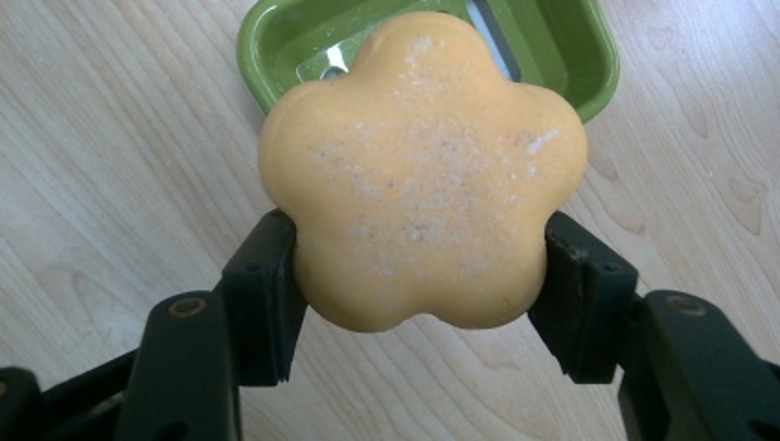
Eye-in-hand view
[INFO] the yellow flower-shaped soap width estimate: 2.4 in
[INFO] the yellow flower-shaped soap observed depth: 2.8 in
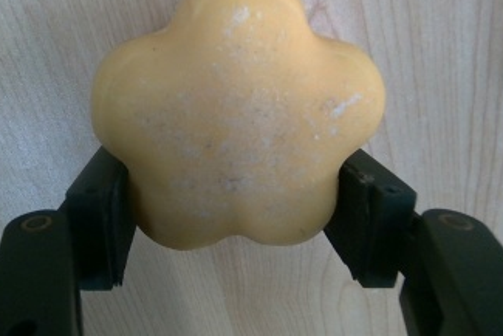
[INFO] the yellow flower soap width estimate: 2.3 in
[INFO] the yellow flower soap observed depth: 2.6 in
